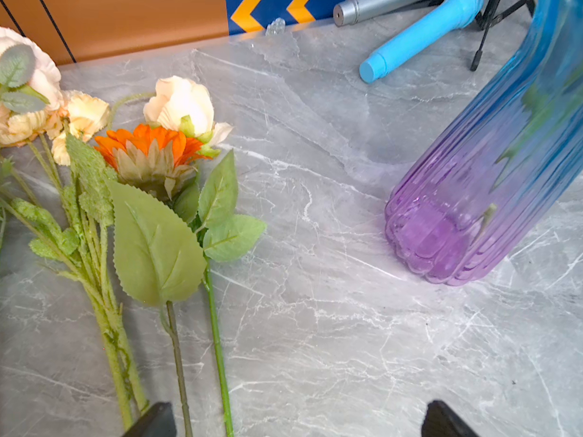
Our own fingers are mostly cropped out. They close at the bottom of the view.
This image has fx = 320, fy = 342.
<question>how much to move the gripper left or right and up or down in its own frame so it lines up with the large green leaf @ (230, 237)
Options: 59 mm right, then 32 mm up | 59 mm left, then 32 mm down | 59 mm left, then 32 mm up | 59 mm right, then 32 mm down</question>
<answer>59 mm left, then 32 mm down</answer>
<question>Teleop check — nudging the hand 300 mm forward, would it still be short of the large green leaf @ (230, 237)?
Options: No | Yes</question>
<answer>No</answer>
